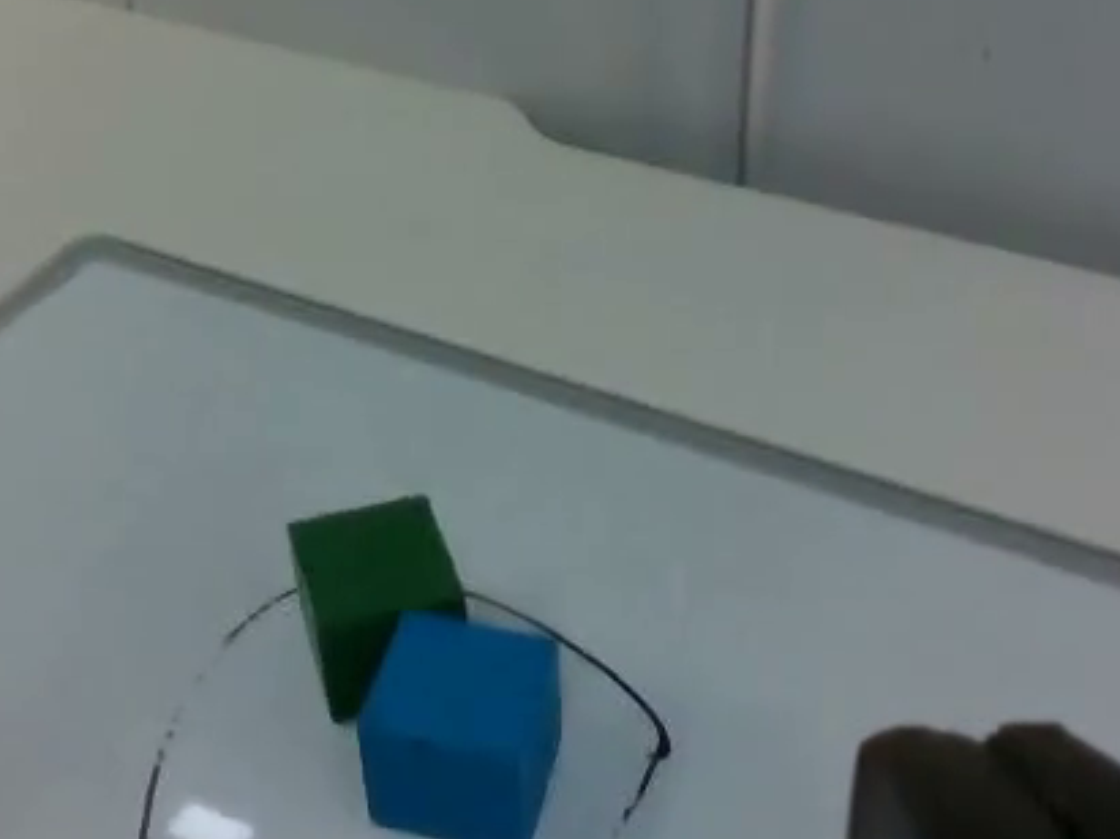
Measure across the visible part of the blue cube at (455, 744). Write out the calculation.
Actual span ≈ 6.6 cm
Edge pixels: (433, 838), (485, 626)
Span in the image = √((485 − 433)² + (838 − 626)²) = 218 px
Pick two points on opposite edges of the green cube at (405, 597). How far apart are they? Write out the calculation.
Actual span ≈ 5.1 cm
Edge pixels: (305, 626), (460, 582)
Span in the image = √((460 − 305)² + (626 − 582)²) = 161 px
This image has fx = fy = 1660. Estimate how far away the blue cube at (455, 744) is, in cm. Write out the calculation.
Depth = focal length × actual span / span in the image = 1660 × 6.6 / 218 = 50.3 cm
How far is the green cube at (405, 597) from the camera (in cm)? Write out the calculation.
Depth = focal length × actual span / span in the image = 1660 × 5.1 / 161 = 52.6 cm
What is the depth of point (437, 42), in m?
0.883
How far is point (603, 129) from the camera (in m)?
0.857
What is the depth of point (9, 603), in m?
0.615
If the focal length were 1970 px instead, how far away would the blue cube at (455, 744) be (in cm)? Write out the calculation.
Depth = focal length × actual span / span in the image = 1970 × 6.6 / 218 = 59.6 cm
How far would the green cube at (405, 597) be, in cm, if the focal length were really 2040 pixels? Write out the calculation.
Depth = focal length × actual span / span in the image = 2040 × 5.1 / 161 = 64.6 cm
